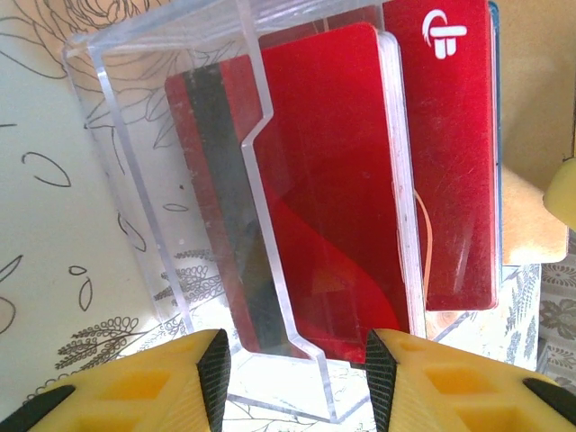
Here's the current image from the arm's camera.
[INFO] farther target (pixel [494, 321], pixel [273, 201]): pixel [494, 321]
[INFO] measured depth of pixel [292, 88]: 0.08 m
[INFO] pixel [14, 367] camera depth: 0.08 m
